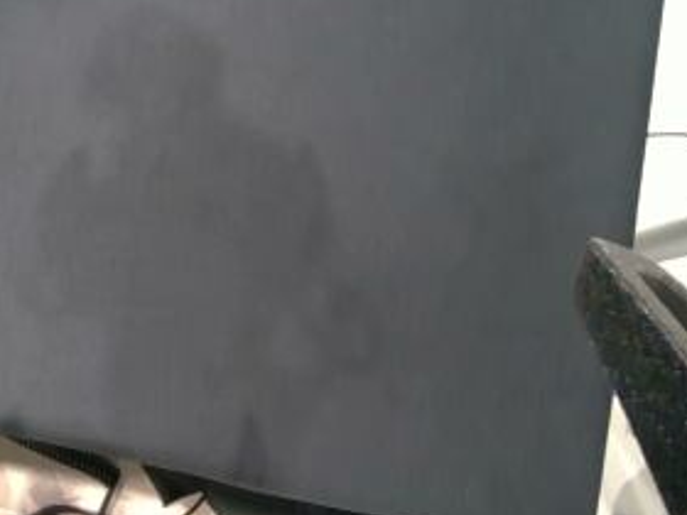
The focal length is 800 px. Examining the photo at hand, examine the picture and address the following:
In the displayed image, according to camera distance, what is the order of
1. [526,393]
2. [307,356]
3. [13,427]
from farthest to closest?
[526,393] → [307,356] → [13,427]

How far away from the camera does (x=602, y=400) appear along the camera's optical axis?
1.334 feet

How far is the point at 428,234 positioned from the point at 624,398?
27.1cm

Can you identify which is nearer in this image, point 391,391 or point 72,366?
point 72,366

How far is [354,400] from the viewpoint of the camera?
36.2 centimetres

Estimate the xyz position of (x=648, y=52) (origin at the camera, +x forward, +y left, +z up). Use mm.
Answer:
(449, -153, 105)

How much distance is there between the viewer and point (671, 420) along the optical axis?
0.106 metres

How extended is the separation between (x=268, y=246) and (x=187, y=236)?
0.037 meters

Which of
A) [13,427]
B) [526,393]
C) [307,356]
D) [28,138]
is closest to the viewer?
[13,427]

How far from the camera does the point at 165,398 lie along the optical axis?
33.3cm

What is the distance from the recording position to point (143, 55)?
354 mm

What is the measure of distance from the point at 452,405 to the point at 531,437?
42 millimetres

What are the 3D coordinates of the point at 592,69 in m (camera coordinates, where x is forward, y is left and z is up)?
(0.435, -0.122, 0.094)

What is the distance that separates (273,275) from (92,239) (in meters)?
0.082

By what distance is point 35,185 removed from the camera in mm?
328

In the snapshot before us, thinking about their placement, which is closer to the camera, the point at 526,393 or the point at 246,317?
the point at 246,317

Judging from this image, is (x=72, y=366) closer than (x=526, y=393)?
Yes

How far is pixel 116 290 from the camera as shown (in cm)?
33.3

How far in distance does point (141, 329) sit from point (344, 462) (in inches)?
4.26

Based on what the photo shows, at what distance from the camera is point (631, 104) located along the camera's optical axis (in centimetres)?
44.0

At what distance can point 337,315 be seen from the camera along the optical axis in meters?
0.366

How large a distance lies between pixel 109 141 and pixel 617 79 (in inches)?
10.24

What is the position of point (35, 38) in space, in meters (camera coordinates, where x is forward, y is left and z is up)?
(0.339, 0.136, 0.097)
